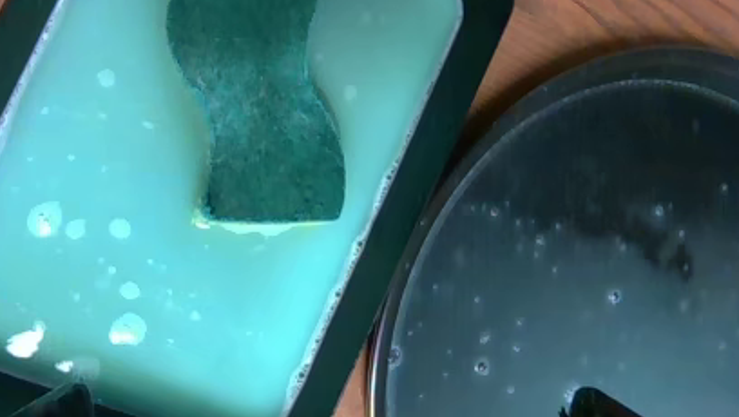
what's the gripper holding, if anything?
it doesn't look like it's holding anything.
For this image, determine the depth of the large round black shallow tray at (652, 300). Report lengths in centimetres. Reply in plain English.
Seen from the camera, the large round black shallow tray at (652, 300) lies at a depth of 36.3 cm.
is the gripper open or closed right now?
it's open, with its two dark tips far apart at the bottom edge.
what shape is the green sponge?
wavy, like an s-curve
